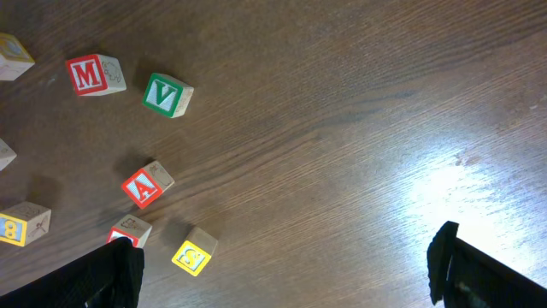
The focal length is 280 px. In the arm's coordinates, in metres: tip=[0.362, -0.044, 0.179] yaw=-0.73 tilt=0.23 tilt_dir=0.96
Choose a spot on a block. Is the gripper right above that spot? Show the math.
Block: at (26, 218)
Where the gripper would land: (277, 150)
Offset right in the picture ~ -0.252 m
Offset up in the picture ~ -0.068 m
Picture right, in the arm's axes = (cos(yaw), sin(yaw)) = (cos(-0.73), sin(-0.73)) = (0.745, -0.667)
Picture up, in the arm's axes = (-sin(yaw), cos(yaw)) = (0.667, 0.745)
Move = offset right * picture right + offset up * picture up = -0.252 * (0.745, -0.667) + (-0.068) * (0.667, 0.745) = (-0.233, 0.117) m
Goal = tip + move = (0.362, -0.044) + (-0.233, 0.117) = (0.129, 0.073) m
Distance to move = sqrt((-0.233)**2 + 0.117**2) = 0.261 m
Lined up (within 0.02 m)? 0.261 >= 0.02, so no
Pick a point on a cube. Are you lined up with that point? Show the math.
Cube: at (96, 74)
Where the gripper would land: (277, 150)
Offset right in the picture ~ -0.157 m
Offset up in the picture ~ 0.072 m
Picture right, in the arm's axes = (cos(yaw), sin(yaw)) = (cos(-0.73), sin(-0.73)) = (0.745, -0.667)
Picture up, in the arm's axes = (-sin(yaw), cos(yaw)) = (0.667, 0.745)
Move = offset right * picture right + offset up * picture up = -0.157 * (0.745, -0.667) + 0.072 * (0.667, 0.745) = (-0.069, 0.158) m
Goal = tip + move = (0.362, -0.044) + (-0.069, 0.158) = (0.293, 0.114) m
Distance to move = sqrt((-0.069)**2 + 0.158**2) = 0.172 m
Lined up (within 0.02 m)? 0.172 >= 0.02, so no
